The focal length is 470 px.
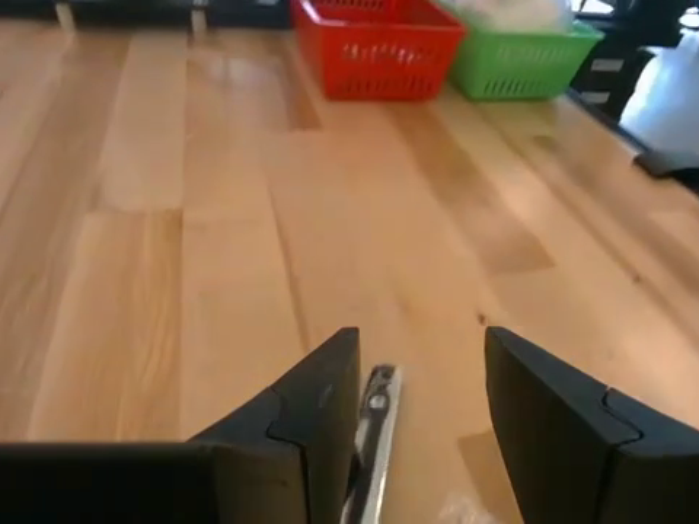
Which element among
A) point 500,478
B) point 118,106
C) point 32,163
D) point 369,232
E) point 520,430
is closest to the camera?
point 520,430

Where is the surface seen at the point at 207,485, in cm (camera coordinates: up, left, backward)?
(-1.6, 1.0, -3.5)

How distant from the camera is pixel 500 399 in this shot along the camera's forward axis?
0.300 ft

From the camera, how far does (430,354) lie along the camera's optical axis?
18.4 centimetres

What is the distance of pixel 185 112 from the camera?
12.66 inches

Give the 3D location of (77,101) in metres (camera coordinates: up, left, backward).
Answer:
(0.105, 0.176, -0.320)

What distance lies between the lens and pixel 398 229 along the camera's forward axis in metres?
0.24

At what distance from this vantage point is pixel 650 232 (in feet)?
0.86

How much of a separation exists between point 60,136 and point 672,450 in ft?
1.06

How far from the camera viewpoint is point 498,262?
23.0cm

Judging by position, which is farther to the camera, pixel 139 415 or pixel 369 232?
pixel 369 232

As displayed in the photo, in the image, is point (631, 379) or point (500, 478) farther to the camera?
point (631, 379)

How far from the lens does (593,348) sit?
0.630 ft

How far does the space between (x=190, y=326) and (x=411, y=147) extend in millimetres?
192

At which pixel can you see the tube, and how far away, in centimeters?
[374,422], 15.2 centimeters

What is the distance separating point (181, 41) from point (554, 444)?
452 millimetres

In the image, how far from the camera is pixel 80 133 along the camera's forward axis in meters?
0.29

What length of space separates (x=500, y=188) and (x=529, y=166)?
1.64 inches
